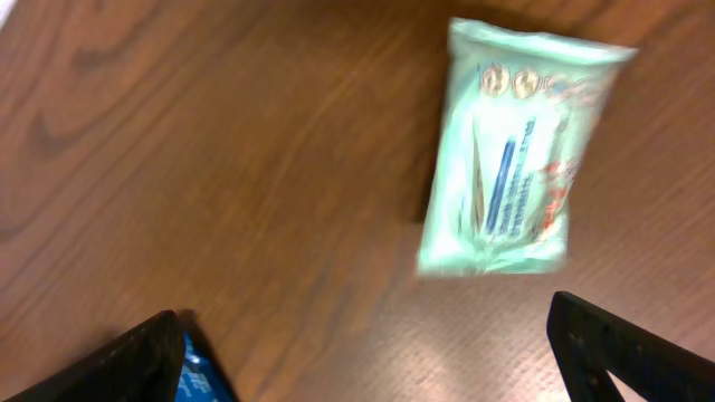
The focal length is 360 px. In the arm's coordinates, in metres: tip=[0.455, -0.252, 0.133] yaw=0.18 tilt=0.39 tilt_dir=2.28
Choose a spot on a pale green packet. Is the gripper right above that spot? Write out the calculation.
Pale green packet: at (514, 146)
Going straight down, the gripper lands at: (400, 233)
Error right in the image ≈ 0.061 m
Error up in the image ≈ 0.053 m
Image right, in the arm's axes = (cos(yaw), sin(yaw)) = (cos(0.18), sin(0.18)) = (0.984, 0.179)
Image up, in the arm's axes = (-sin(yaw), cos(yaw)) = (-0.179, 0.984)
Move = error right × image right + error up × image up = 0.061 × (0.984, 0.179) + 0.053 × (-0.179, 0.984) = (0.051, 0.063) m
Goal = tip + move = (0.455, -0.252) + (0.051, 0.063) = (0.506, -0.189) m
Length of the move = √(0.051² + 0.063²) = 0.081 m
Lined up (within 0.02 m)? 0.081 ≥ 0.02, so no
